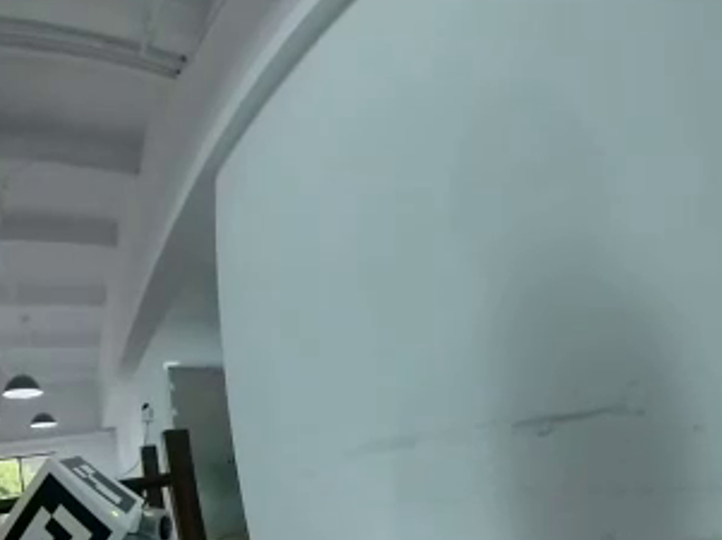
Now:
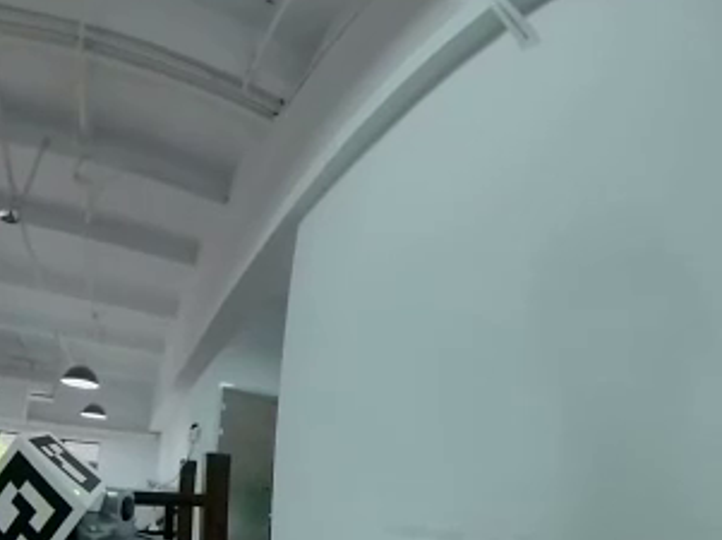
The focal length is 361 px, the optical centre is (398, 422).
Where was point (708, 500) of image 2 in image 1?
[640, 356]
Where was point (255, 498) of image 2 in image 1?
[221, 472]
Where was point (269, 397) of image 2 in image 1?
[215, 367]
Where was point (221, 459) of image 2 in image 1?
[179, 435]
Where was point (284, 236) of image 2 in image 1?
[202, 196]
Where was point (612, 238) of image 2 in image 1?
[520, 132]
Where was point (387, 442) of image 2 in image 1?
[333, 369]
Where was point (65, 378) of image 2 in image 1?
[7, 391]
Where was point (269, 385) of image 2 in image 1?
[212, 354]
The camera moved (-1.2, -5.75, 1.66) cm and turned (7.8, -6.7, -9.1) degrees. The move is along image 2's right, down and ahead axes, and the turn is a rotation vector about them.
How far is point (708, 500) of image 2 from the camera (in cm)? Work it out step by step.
Match in image 1: (640, 356)
Lens distortion: too large to triangulate
Estimated depth ~ 28.6 cm
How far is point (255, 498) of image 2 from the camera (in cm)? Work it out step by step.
Match in image 1: (221, 472)
Lens distortion: too large to triangulate
Estimated depth ~ 433.7 cm
